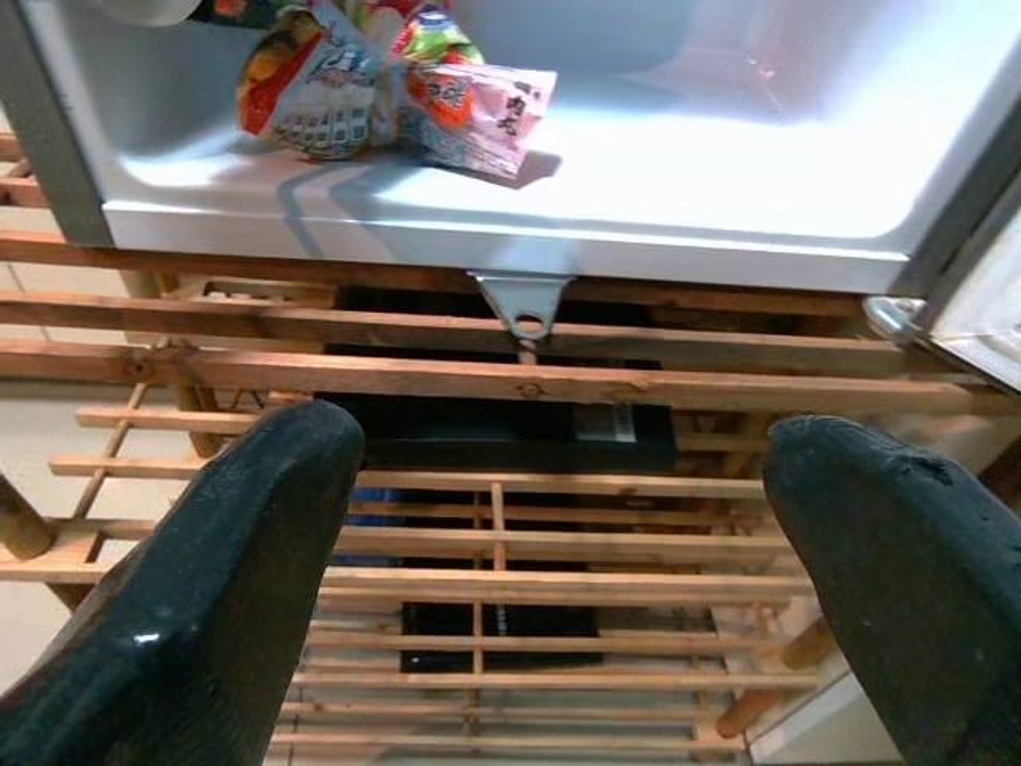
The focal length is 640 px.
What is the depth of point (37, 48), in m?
0.234
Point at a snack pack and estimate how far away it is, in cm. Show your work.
Position in the image: (324, 91)
Edges: (245, 67), (550, 98)
Size in the image = √((550 - 245)² + (98 - 67)²) = 307 px
True size ≈ 13.1 cm
Distance = focal length × true size / size in the image = 640 × 13.1 / 307 = 27.3 cm
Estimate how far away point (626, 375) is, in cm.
28.1
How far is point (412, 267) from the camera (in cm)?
30.8
